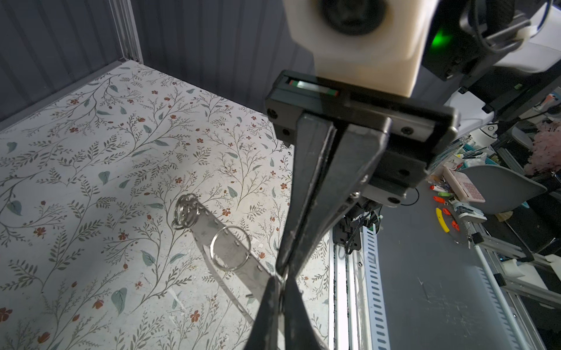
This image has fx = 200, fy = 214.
Query: Would you say the spot at pixel column 303, row 260 or the spot at pixel column 171, row 96 is farther from the camera?
Result: The spot at pixel column 171, row 96
Query: Given the spot at pixel column 410, row 102 and the spot at pixel column 124, row 257, return the one closer to the camera.
Result: The spot at pixel column 410, row 102
Query: How far is the spot at pixel column 98, row 307 from where the picture was taken?
Result: 0.286 meters
Query: How far into the scene is the spot at pixel column 213, row 286, counting from the camera?
Result: 0.344 meters
